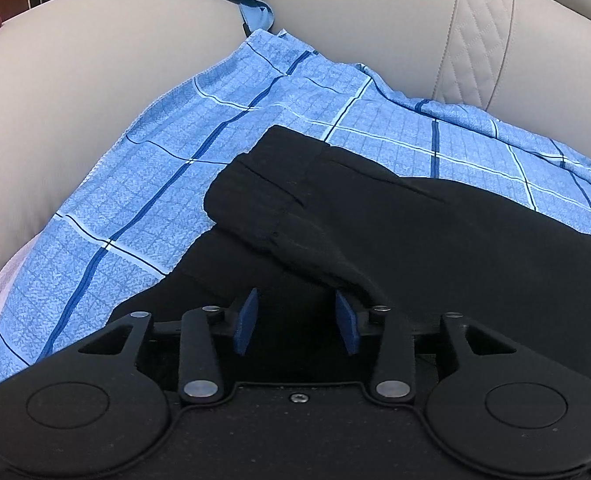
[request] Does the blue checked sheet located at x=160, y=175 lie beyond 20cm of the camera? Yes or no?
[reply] Yes
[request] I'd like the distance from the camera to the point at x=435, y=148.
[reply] About 30.1cm
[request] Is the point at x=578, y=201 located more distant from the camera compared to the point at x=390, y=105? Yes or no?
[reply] No
